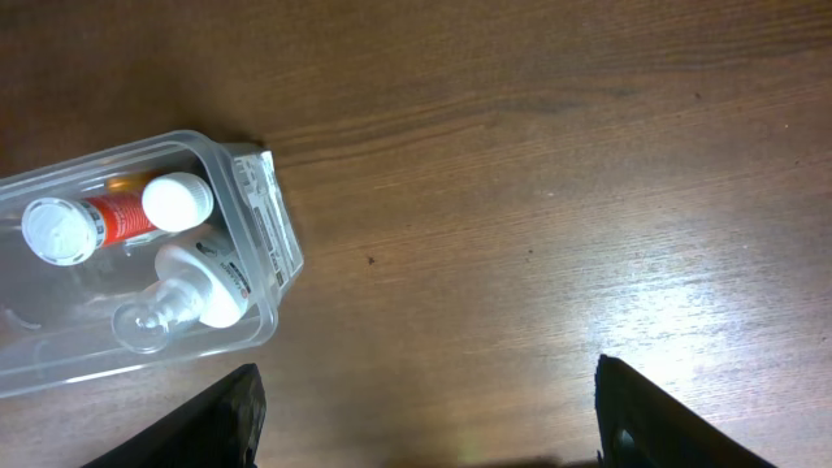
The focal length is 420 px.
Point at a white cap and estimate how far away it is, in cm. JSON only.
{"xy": [177, 196], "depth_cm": 21.9}
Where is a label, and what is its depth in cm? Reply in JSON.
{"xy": [122, 222], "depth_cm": 22.1}
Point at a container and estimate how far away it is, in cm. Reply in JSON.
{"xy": [61, 349], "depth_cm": 39.1}
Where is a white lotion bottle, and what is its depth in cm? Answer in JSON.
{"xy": [200, 291], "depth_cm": 23.9}
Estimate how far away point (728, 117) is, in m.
0.29
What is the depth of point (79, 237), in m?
0.20
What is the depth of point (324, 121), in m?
0.32
